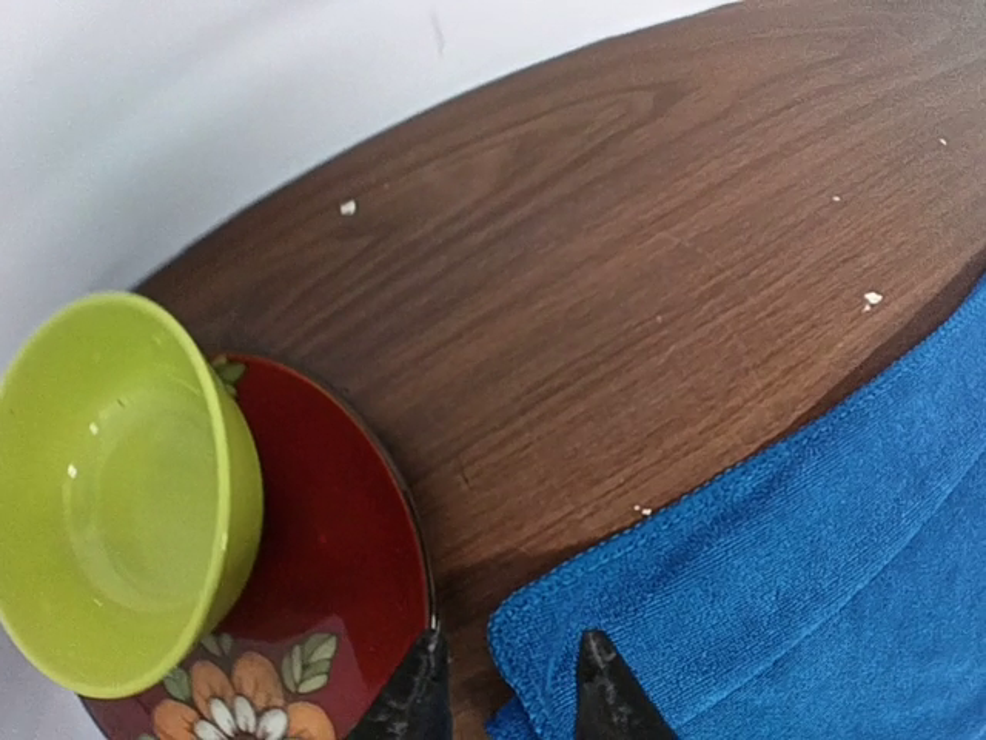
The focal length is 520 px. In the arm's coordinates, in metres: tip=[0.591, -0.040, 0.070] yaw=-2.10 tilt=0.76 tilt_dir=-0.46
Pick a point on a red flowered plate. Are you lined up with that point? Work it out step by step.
Red flowered plate: at (333, 608)
Spot straight below the gripper: (523, 623)
Error right in the picture ~ -0.057 m
Error up in the picture ~ 0.001 m
Picture right, in the arm's axes = (cos(yaw), sin(yaw)) = (cos(-2.10), sin(-2.10)) = (-0.505, -0.863)
Picture up, in the arm's axes = (-sin(yaw), cos(yaw)) = (0.863, -0.505)
Move = error right * picture right + error up * picture up = -0.057 * (-0.505, -0.863) + 0.001 * (0.863, -0.505) = (0.030, 0.049) m
Goal = tip + move = (0.591, -0.040) + (0.030, 0.049) = (0.621, 0.009) m
Distance to move = sqrt(0.030**2 + 0.049**2) = 0.057 m
Lined up (within 0.02 m)? 0.057 >= 0.02, so no
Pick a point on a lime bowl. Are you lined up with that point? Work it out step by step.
Lime bowl: at (131, 497)
Spot straight below the gripper: (523, 623)
Error right in the picture ~ -0.134 m
Error up in the picture ~ 0.029 m
Picture right, in the arm's axes = (cos(yaw), sin(yaw)) = (cos(-2.10), sin(-2.10)) = (-0.505, -0.863)
Picture up, in the arm's axes = (-sin(yaw), cos(yaw)) = (0.863, -0.505)
Move = error right * picture right + error up * picture up = -0.134 * (-0.505, -0.863) + 0.029 * (0.863, -0.505) = (0.093, 0.101) m
Goal = tip + move = (0.591, -0.040) + (0.093, 0.101) = (0.684, 0.061) m
Distance to move = sqrt(0.093**2 + 0.101**2) = 0.137 m
Lined up (within 0.02 m)? 0.137 >= 0.02, so no
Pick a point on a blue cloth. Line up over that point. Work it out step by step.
Blue cloth: at (803, 600)
Spot straight below the gripper: (523, 623)
Error right in the picture ~ 0.088 m
Error up in the picture ~ 0.000 m
Picture right, in the arm's axes = (cos(yaw), sin(yaw)) = (cos(-2.10), sin(-2.10)) = (-0.505, -0.863)
Picture up, in the arm's axes = (-sin(yaw), cos(yaw)) = (0.863, -0.505)
Move = error right * picture right + error up * picture up = 0.088 * (-0.505, -0.863) + 0.000 * (0.863, -0.505) = (-0.044, -0.076) m
Goal = tip + move = (0.591, -0.040) + (-0.044, -0.076) = (0.547, -0.116) m
Distance to move = sqrt((-0.044)**2 + (-0.076)**2) = 0.088 m
Already lined up (within 0.02 m)? 0.088 >= 0.02, so no
